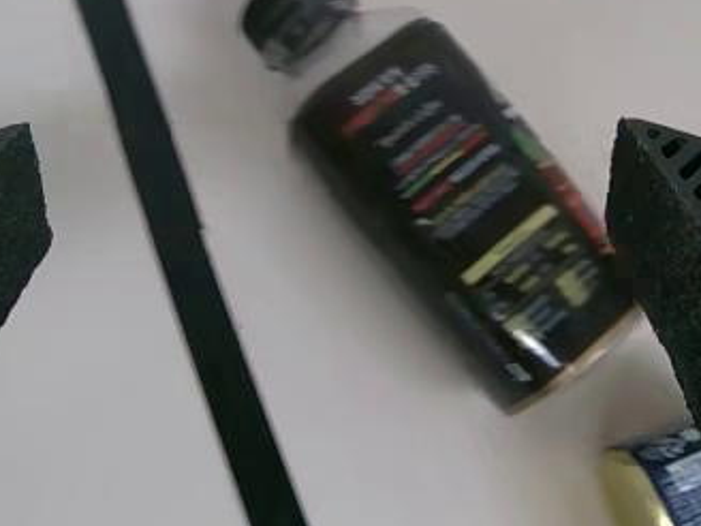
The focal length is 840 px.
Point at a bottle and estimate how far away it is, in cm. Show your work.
Position in the image: (430, 159)
Edge pixels: (362, 224), (510, 107)
Size in the image = √((510 − 362)² + (224 − 107)²) = 189 px
Actual size ≈ 6.1 cm
Distance from the camera = focal length × actual size / size in the image = 840 × 6.1 / 189 = 27.1 cm
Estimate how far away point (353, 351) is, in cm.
30.6
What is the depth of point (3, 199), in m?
0.106
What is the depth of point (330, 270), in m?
0.315
